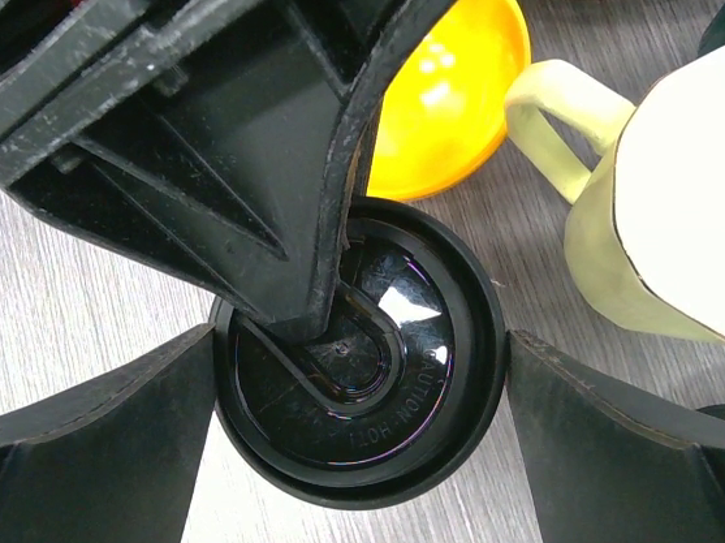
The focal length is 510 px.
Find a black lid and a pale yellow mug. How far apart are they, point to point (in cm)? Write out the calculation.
Black lid: pixel (357, 417), depth: about 13.5 cm
Pale yellow mug: pixel (674, 235), depth: about 13.1 cm
Difference in the image plane: about 9.6 cm
Depth difference = 13.5 - 13.1 = 0.4 cm
Straight-line distance = sqrt(difference in the image plane^2 + depth difference^2) = sqrt(9.6^2 + 0.4^2) = 9.6 cm
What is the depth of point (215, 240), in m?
0.110
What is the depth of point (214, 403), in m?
0.144
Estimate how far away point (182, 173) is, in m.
0.090
